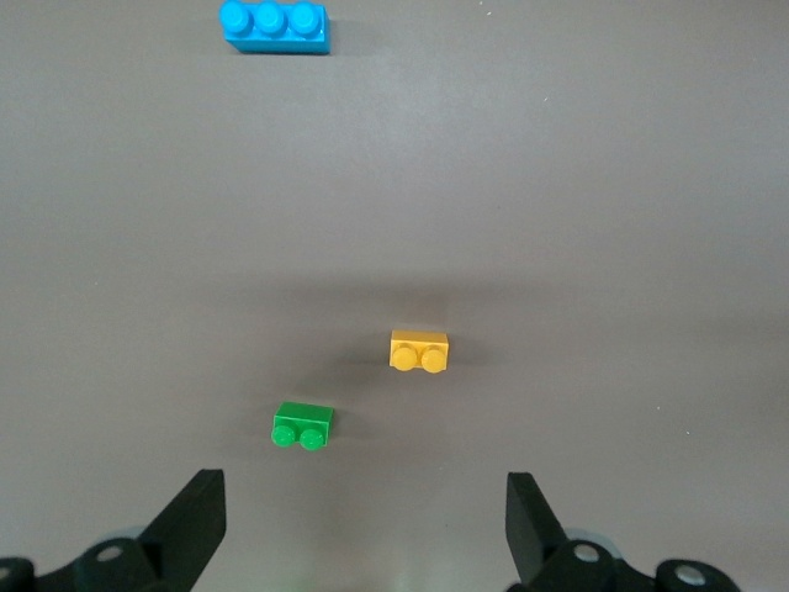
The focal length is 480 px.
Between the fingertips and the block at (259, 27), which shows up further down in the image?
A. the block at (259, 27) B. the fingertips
B
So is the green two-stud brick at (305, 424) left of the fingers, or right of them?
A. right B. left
B
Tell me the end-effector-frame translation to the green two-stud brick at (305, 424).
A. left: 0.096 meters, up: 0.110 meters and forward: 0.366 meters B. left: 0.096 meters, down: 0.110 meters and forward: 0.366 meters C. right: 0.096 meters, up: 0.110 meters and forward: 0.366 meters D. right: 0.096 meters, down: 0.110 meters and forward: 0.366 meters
B
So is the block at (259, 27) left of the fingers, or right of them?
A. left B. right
A
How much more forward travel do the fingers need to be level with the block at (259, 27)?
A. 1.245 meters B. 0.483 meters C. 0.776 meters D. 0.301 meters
D
